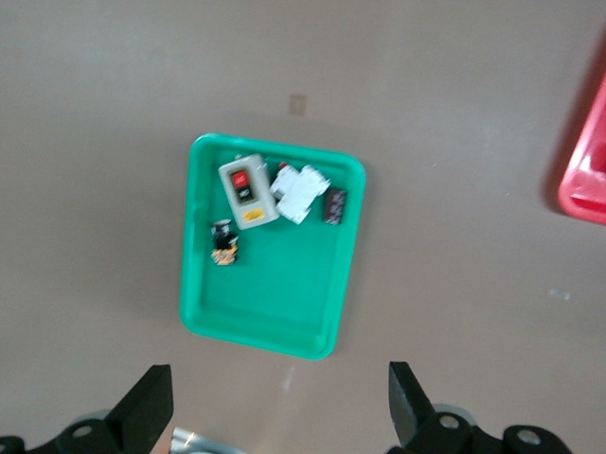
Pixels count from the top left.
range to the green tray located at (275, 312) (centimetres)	61
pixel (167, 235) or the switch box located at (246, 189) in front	switch box located at (246, 189)
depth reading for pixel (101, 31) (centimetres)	55
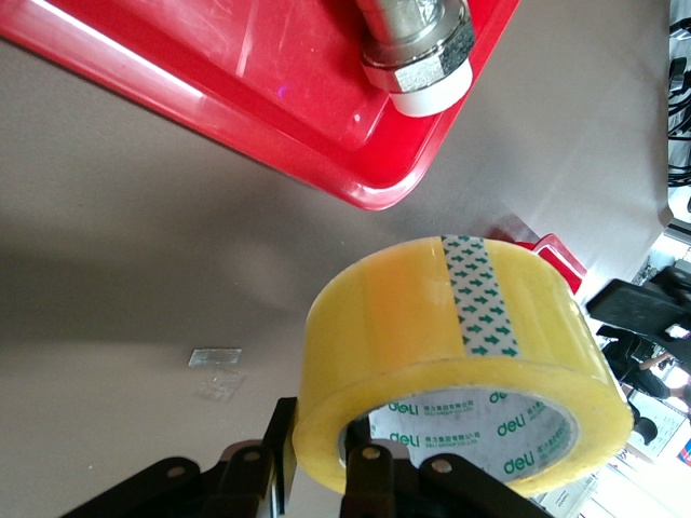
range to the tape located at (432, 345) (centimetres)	11
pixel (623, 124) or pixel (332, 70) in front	pixel (332, 70)
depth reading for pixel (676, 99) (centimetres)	57
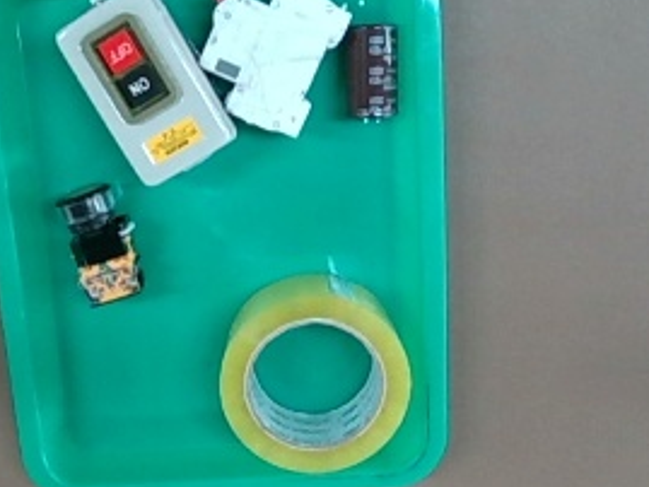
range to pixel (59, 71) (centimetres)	54
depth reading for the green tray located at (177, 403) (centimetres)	59
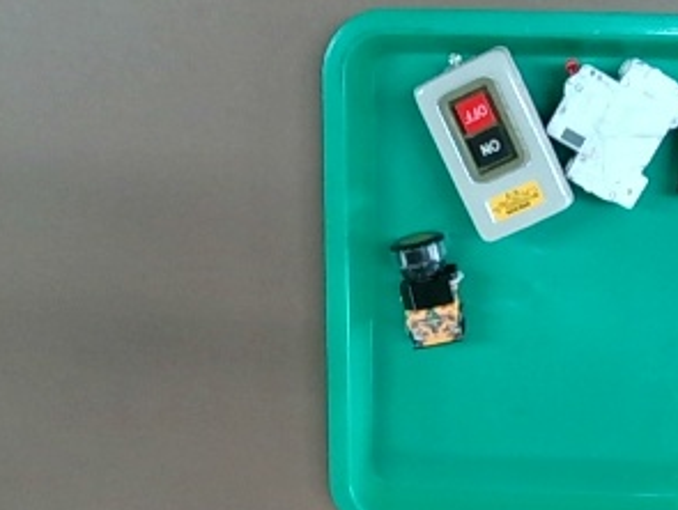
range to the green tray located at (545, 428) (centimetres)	57
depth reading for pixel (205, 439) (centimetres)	62
